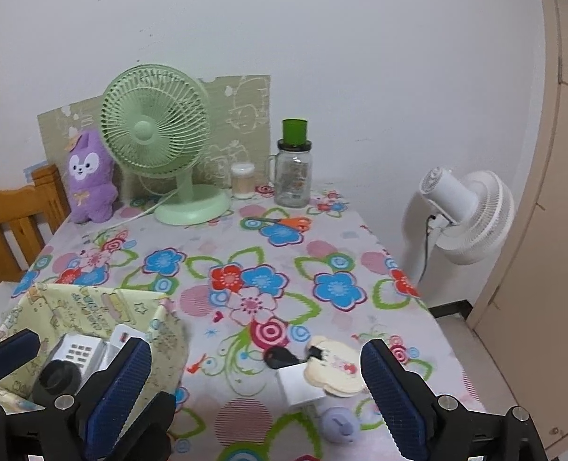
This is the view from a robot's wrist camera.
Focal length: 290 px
Looking through the camera, the yellow fabric basket at [89, 308] is about 26.4 cm away.
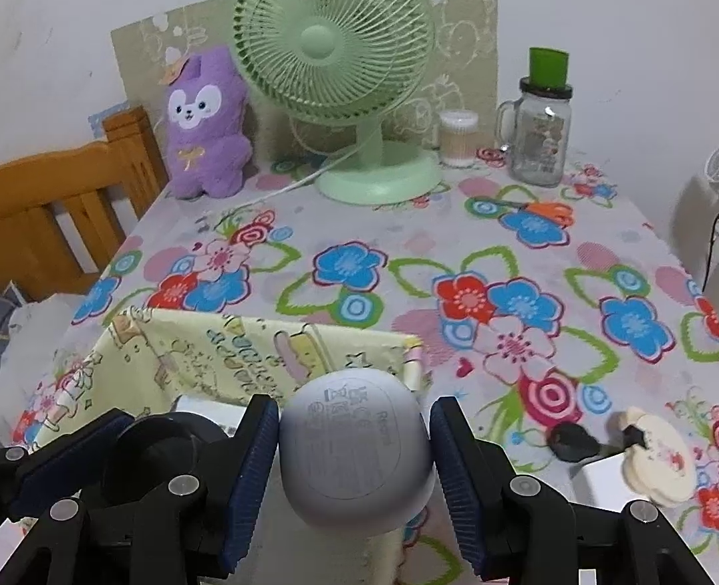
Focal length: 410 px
Looking through the camera, the jar at [543, 136] is about 46.9 cm away.
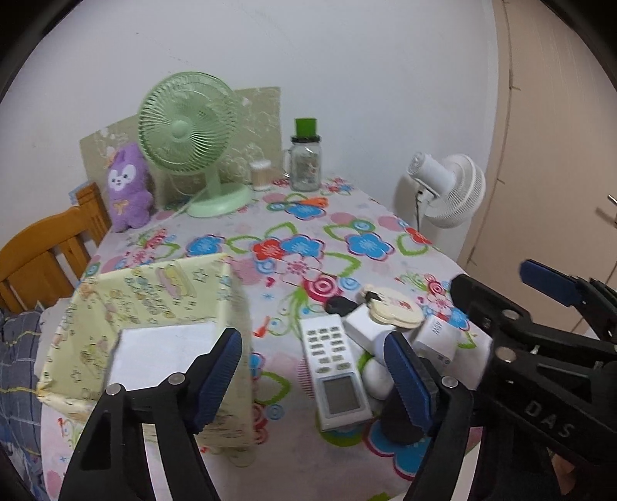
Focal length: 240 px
Looking through the camera, the cream bear-shaped case at [393, 308] is about 24.4 cm away.
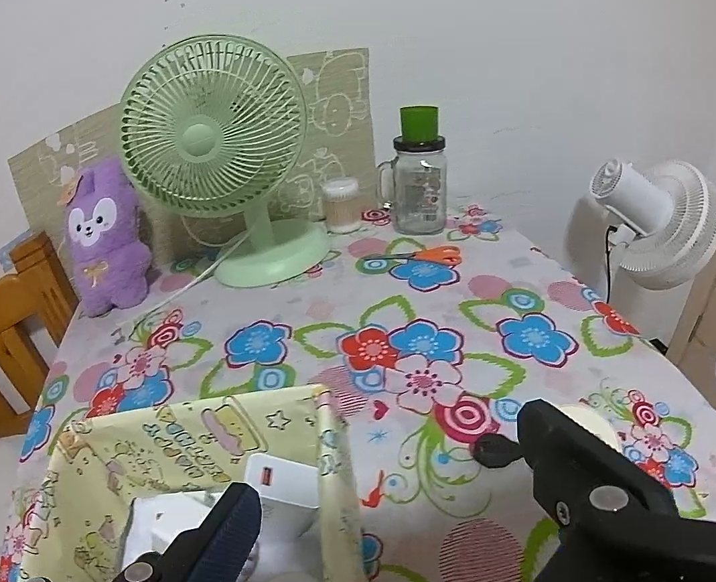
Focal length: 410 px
Looking through the camera, point [421, 402] is about 33.2 cm away.
